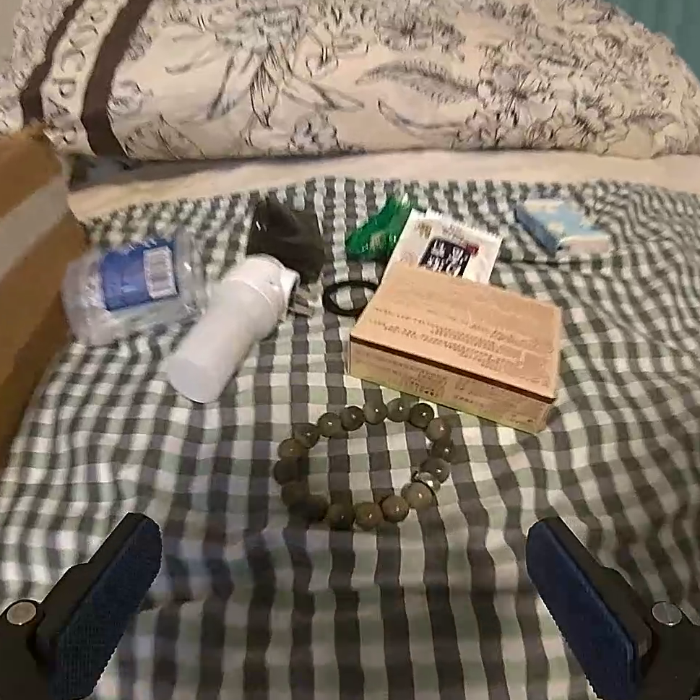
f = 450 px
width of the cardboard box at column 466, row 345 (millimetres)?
103

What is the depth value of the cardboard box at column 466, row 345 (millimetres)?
211

